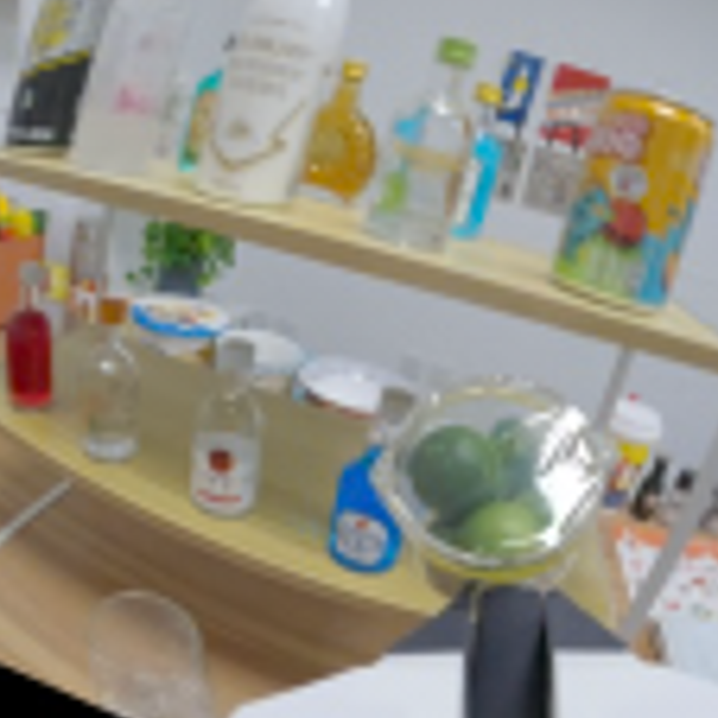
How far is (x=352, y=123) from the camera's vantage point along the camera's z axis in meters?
0.34

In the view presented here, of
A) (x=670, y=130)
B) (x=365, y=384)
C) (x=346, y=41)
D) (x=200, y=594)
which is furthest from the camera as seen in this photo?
(x=346, y=41)

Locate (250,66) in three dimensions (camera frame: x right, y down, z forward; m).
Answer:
(-0.056, -0.128, 0.224)

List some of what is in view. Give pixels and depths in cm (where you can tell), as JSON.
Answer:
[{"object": "dark can", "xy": [73, 41], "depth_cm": 26.5}, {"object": "white bottle", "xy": [282, 54], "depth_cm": 22.1}, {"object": "empty clear glass", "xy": [155, 663]}, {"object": "two-level shelf rack", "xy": [371, 263], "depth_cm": 21.8}, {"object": "blue container", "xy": [365, 511], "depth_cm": 27.0}, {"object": "red bottle", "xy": [28, 352], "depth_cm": 32.6}]

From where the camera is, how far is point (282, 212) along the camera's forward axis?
254 millimetres

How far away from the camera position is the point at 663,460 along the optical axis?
645 mm

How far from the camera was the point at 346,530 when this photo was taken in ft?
0.91

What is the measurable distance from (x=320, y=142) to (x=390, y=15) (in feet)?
6.17

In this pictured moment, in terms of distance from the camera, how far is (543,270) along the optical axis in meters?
0.28

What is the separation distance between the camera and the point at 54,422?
0.34 meters

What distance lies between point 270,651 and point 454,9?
207.7 centimetres

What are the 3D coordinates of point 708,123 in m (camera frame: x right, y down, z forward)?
(0.141, -0.099, 0.182)

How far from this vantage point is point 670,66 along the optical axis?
159.4 centimetres

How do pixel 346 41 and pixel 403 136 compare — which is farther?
pixel 346 41

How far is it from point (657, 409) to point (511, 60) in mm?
1473

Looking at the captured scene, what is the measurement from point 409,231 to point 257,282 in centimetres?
208.7

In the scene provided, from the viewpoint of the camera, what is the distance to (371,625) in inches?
17.40

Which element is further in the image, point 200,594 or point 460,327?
point 460,327
